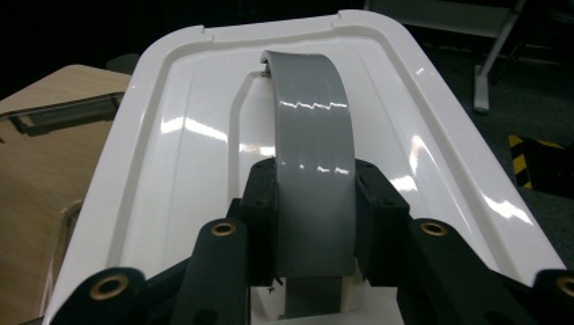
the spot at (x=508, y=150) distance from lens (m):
1.372
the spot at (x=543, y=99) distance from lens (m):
1.673
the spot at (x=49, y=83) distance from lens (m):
0.573
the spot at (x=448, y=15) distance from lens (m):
1.697
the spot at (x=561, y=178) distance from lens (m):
1.252
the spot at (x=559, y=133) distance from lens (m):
1.467
